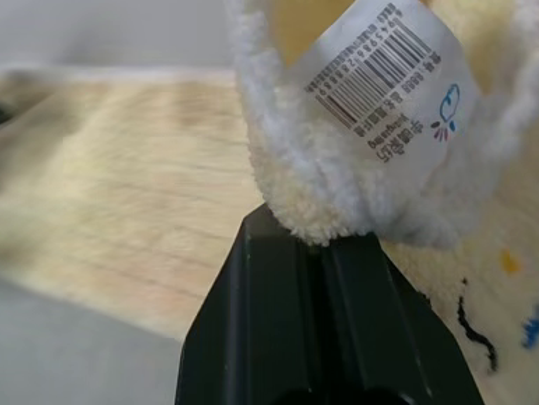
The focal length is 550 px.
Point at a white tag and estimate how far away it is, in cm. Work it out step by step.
Position in the image: (381, 62)
Endpoints: (334, 24), (453, 140)
Size in pixels = √((453 - 334)² + (140 - 24)²) = 166 px
True size ≈ 2.7 cm
Distance from the camera = focal length × true size / size in pixels = 550 × 2.7 / 166 = 8.9 cm
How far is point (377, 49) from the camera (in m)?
0.089
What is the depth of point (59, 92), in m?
0.285
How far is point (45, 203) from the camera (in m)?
0.254
